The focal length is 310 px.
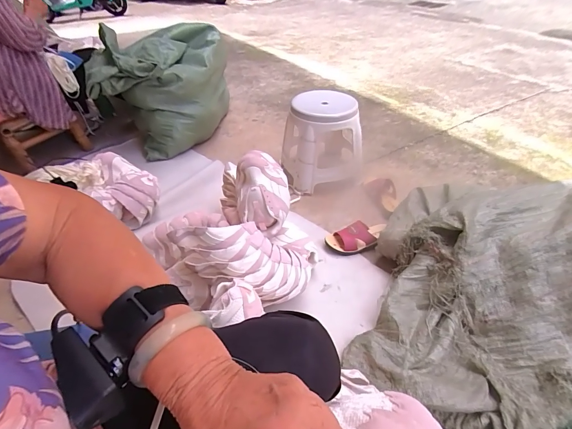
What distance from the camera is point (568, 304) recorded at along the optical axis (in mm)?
658

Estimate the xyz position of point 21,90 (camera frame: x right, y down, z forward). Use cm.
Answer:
(-96.9, -45.3, 111.7)

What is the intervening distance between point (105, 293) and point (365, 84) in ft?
7.40

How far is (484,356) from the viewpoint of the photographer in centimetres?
69.5

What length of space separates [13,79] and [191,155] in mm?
662

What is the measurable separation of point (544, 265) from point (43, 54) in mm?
1722

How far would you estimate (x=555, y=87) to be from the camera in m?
1.96

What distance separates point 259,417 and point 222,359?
54mm

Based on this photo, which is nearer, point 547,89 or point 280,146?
point 280,146

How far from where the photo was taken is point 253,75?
2298 millimetres

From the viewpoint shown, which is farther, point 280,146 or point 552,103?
point 552,103

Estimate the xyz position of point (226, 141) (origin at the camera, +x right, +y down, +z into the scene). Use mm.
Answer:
(-309, -379, 1579)

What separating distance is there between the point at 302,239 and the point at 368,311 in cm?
25.6

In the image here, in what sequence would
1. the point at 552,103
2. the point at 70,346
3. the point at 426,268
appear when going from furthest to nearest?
the point at 552,103, the point at 426,268, the point at 70,346

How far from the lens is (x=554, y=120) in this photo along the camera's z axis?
1.65m

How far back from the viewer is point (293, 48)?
2559 mm

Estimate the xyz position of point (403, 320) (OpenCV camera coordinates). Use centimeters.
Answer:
(27.8, 25.1, 72.3)

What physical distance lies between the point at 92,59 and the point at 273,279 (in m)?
1.14

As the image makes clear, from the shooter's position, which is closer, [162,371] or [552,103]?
[162,371]

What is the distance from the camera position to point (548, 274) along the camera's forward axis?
682 millimetres

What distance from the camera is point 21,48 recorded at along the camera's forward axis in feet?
3.55

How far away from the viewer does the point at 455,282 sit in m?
0.73

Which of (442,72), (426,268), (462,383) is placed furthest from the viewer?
(442,72)
